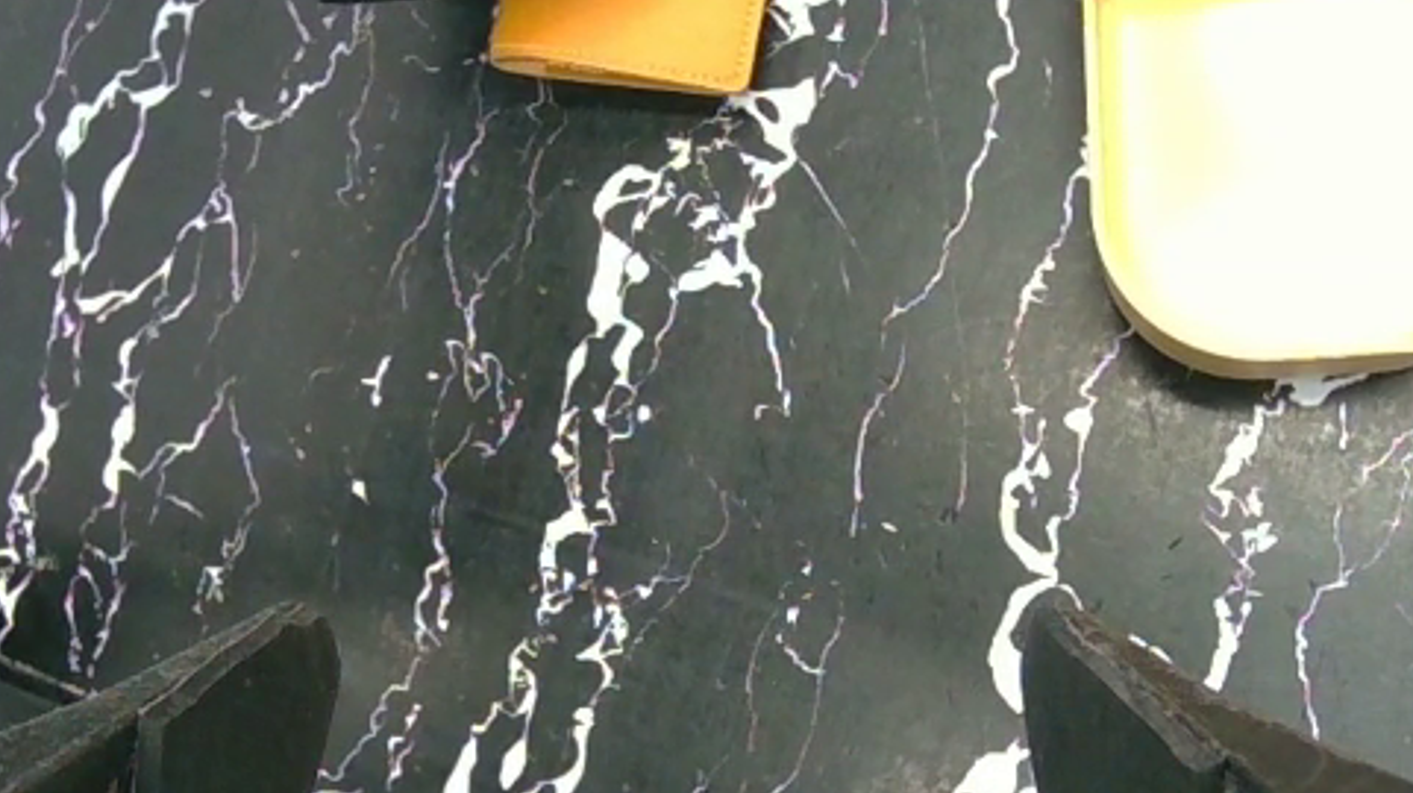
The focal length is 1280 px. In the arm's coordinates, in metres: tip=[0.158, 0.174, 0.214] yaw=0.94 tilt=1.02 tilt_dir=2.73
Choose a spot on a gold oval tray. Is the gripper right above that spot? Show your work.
Gold oval tray: pixel (1335, 107)
Spot straight below the gripper: (960, 629)
Gap right in the picture ≈ 0.099 m
Gap up in the picture ≈ 0.128 m
Picture right, in the arm's axes = (cos(yaw), sin(yaw)) = (cos(0.94), sin(0.94)) = (0.590, 0.808)
Picture up, in the arm's axes = (-sin(yaw), cos(yaw)) = (-0.808, 0.590)
Move = gap right × picture right + gap up × picture up = 0.099 × (0.590, 0.808) + 0.128 × (-0.808, 0.590) = (-0.045, 0.156) m
Target = tip + move = (0.158, 0.174) + (-0.045, 0.156) = (0.113, 0.330) m
Distance to move = √((-0.045)² + 0.156²) = 0.162 m
Lined up (within 0.02 m)? 0.162 ≥ 0.02, so no
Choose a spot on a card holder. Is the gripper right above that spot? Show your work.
Card holder: pixel (635, 1)
Spot straight below the gripper: (960, 629)
Gap right in the picture ≈ -0.081 m
Gap up in the picture ≈ 0.176 m
Picture right, in the arm's axes = (cos(yaw), sin(yaw)) = (cos(0.94), sin(0.94)) = (0.590, 0.808)
Picture up, in the arm's axes = (-sin(yaw), cos(yaw)) = (-0.808, 0.590)
Move = gap right × picture right + gap up × picture up = -0.081 × (0.590, 0.808) + 0.176 × (-0.808, 0.590) = (-0.190, 0.038) m
Target = tip + move = (0.158, 0.174) + (-0.190, 0.038) = (-0.032, 0.212) m
Distance to move = √((-0.190)² + 0.038²) = 0.194 m
Lined up (within 0.02 m)? 0.194 ≥ 0.02, so no
